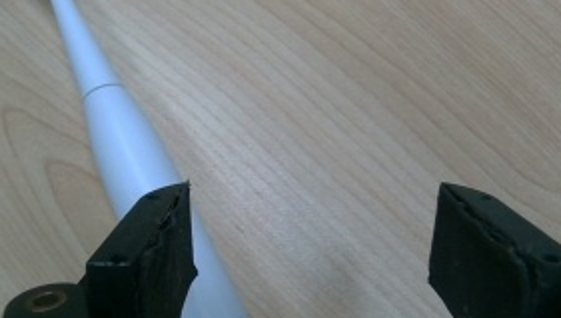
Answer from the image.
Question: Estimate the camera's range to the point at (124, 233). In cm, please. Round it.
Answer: 7

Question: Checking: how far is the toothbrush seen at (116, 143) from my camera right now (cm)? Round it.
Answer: 15

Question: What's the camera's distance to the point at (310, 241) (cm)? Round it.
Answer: 16

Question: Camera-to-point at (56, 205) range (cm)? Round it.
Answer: 16

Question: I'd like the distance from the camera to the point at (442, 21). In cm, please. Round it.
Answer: 19

